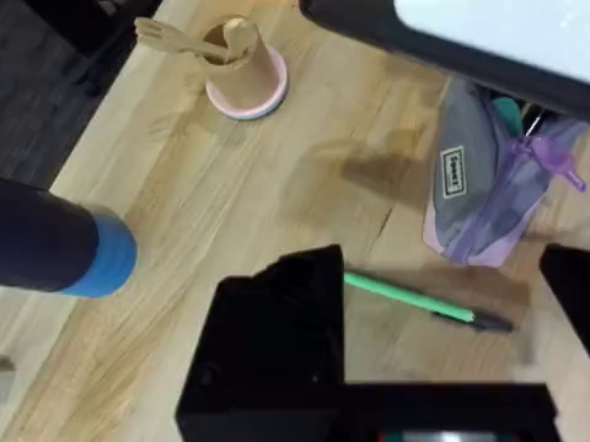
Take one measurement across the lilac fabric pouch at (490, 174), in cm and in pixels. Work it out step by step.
Real span ≈ 12.7 cm
Edges: (434, 167), (584, 187)
Apparent span = √((584 - 434)² + (187 - 167)²) = 151 px
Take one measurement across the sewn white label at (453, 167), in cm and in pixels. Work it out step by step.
Real span ≈ 4.0 cm
Edges: (452, 148), (455, 197)
Apparent span = √((455 - 452)² + (197 - 148)²) = 49 px
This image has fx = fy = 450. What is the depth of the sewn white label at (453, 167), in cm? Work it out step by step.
Depth = focal length · real span / apparent span = 450 · 4.0 / 49 = 36.7 cm
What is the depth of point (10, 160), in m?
1.426
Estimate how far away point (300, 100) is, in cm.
43.6
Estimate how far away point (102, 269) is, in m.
0.371
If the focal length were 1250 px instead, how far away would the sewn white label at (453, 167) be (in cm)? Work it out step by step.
Depth = focal length · real span / apparent span = 1250 · 4.0 / 49 = 102.0 cm
